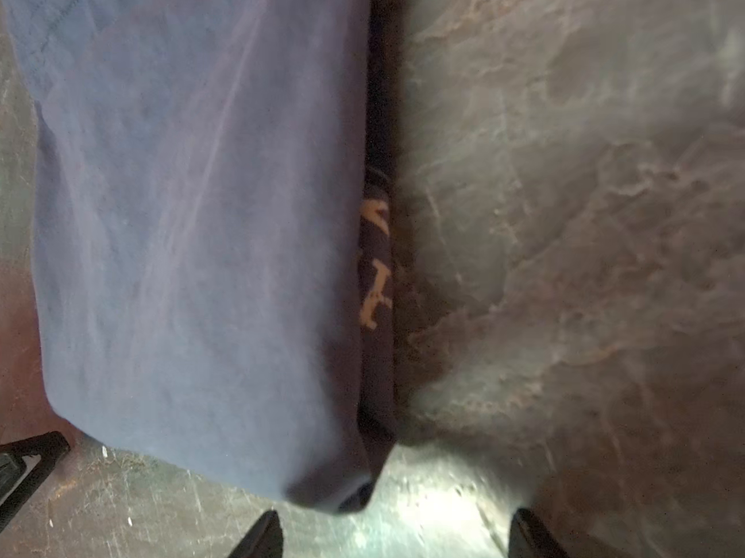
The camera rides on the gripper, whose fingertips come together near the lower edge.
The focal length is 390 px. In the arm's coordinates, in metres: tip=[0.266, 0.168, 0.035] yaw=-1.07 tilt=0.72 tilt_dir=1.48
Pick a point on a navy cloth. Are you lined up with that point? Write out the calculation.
Navy cloth: pixel (211, 240)
Spot straight below the gripper: (428, 496)
Offset right in the picture ≈ -0.054 m
Offset up in the picture ≈ 0.068 m
Picture right, in the arm's axes = (cos(yaw), sin(yaw)) = (cos(-1.07), sin(-1.07)) = (0.480, -0.877)
Picture up, in the arm's axes = (-sin(yaw), cos(yaw)) = (0.877, 0.480)
Move = offset right × picture right + offset up × picture up = -0.054 × (0.480, -0.877) + 0.068 × (0.877, 0.480) = (0.034, 0.080) m
Goal = tip + move = (0.266, 0.168) + (0.034, 0.080) = (0.300, 0.248) m
Distance to move = √(0.034² + 0.080²) = 0.087 m
Lined up (within 0.02 m)? 0.087 ≥ 0.02, so no
